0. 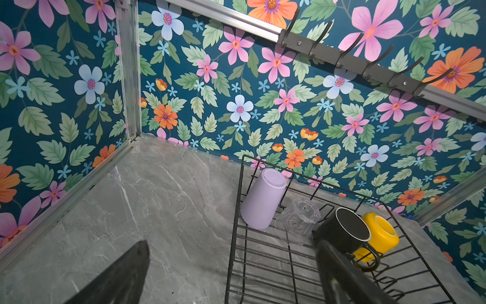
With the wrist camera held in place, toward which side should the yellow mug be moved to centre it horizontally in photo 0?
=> left
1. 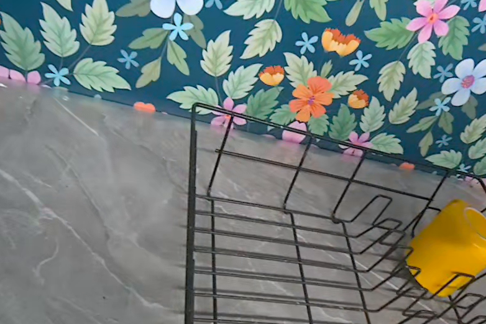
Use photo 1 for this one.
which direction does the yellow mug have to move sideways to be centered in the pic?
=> left
